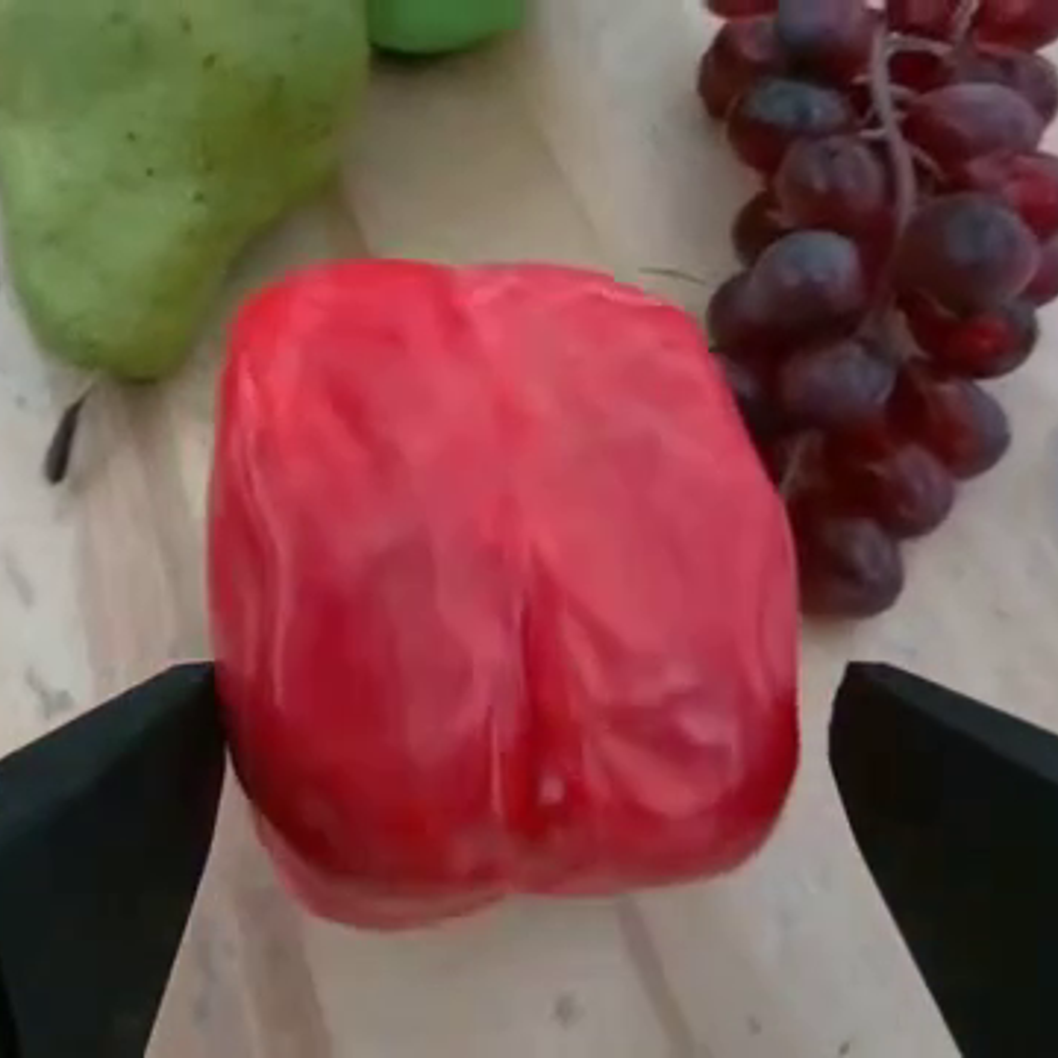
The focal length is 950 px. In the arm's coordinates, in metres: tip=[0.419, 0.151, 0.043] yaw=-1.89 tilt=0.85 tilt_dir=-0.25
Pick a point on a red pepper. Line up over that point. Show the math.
Red pepper: at (498, 574)
Spot straight below the gripper: (519, 690)
Gap right in the picture ≈ -0.002 m
Gap up in the picture ≈ 0.006 m
Picture right, in the arm's axes = (cos(yaw), sin(yaw)) = (cos(-1.89), sin(-1.89)) = (-0.314, -0.949)
Picture up, in the arm's axes = (-sin(yaw), cos(yaw)) = (0.949, -0.314)
Move = gap right × picture right + gap up × picture up = -0.002 × (-0.314, -0.949) + 0.006 × (0.949, -0.314) = (0.006, 0.000) m
New position = tip + move = (0.419, 0.151) + (0.006, 0.000) = (0.425, 0.151) m
Length of the move = √(0.006² + 0.000²) = 0.006 m
Lined up already (within 0.02 m)? 0.006 < 0.02, so yes
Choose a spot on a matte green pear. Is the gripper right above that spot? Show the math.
Matte green pear: at (148, 148)
Spot straight below the gripper: (519, 690)
Gap right in the picture ≈ -0.056 m
Gap up in the picture ≈ 0.091 m
Picture right, in the arm's axes = (cos(yaw), sin(yaw)) = (cos(-1.89), sin(-1.89)) = (-0.314, -0.949)
Picture up, in the arm's axes = (-sin(yaw), cos(yaw)) = (0.949, -0.314)
Move = gap right × picture right + gap up × picture up = -0.056 × (-0.314, -0.949) + 0.091 × (0.949, -0.314) = (0.104, 0.025) m
New position = tip + move = (0.419, 0.151) + (0.104, 0.025) = (0.523, 0.176) m
Length of the move = √(0.104² + 0.025²) = 0.107 m
Lined up (within 0.02 m)? 0.107 ≥ 0.02, so no
